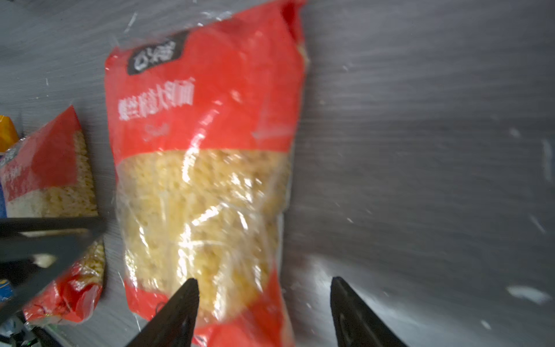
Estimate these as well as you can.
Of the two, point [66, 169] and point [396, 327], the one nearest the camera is point [396, 327].
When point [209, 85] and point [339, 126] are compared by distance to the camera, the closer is point [209, 85].
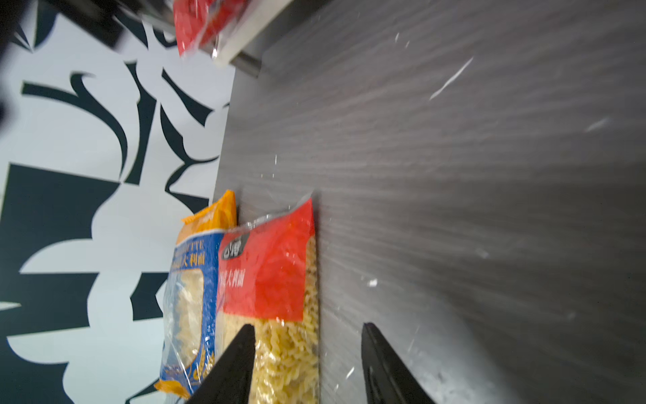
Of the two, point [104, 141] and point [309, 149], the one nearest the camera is point [309, 149].
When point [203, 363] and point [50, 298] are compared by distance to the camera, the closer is point [203, 363].
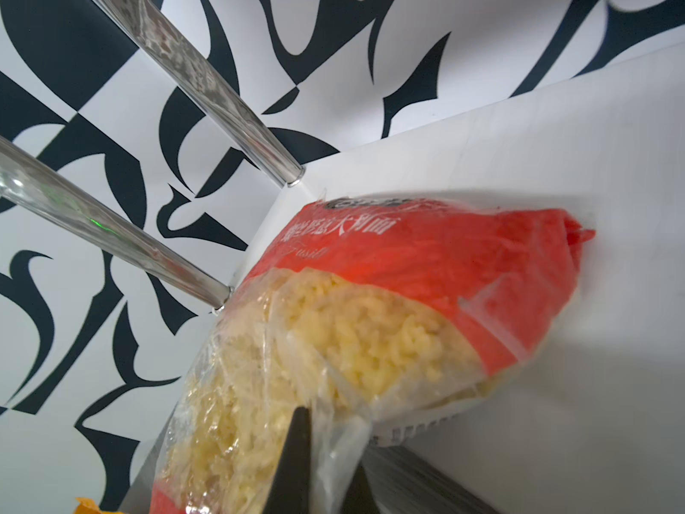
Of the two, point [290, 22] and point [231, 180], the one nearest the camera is point [290, 22].
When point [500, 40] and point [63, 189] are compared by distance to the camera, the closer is point [63, 189].
